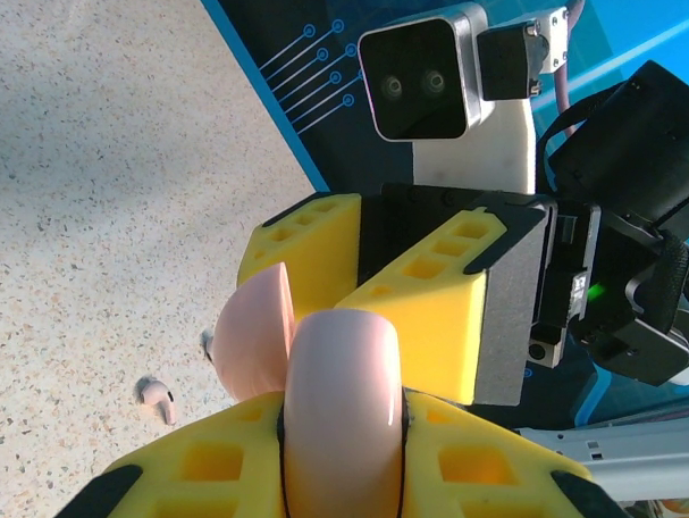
Which of the pinkish-tan case seen at [344, 395] and the pale bud seen at [154, 398] is at the greater distance from the camera? Answer in a sentence.
Ranking the pinkish-tan case seen at [344, 395] and the pale bud seen at [154, 398] by depth, the farther comes out as the pale bud.
The spot at pixel [148, 360] and the spot at pixel [303, 390]: which of them is farther from the lens? Answer in a sentence.
Ranking the spot at pixel [148, 360] and the spot at pixel [303, 390] by depth, the farther comes out as the spot at pixel [148, 360].
Work out how far the spot at pixel [512, 1] is from the camera's viewpoint. In mm, please. No need to be exact. Answer in a sentence.
Looking through the camera, the spot at pixel [512, 1] is about 543mm away.
Compare the depth of the spot at pixel [65, 456] and the spot at pixel [570, 491]. Which is farther? Answer in a sentence.
Looking at the spot at pixel [65, 456] and the spot at pixel [570, 491], the one further back is the spot at pixel [65, 456].
Quick sanity check: the spot at pixel [68, 354] more than 600mm out from the camera?
no
what depth is the spot at pixel [74, 237] at
In mm, please. No need to be exact. Answer in a sentence.
From where the picture was taken, the spot at pixel [74, 237] is about 296mm away.
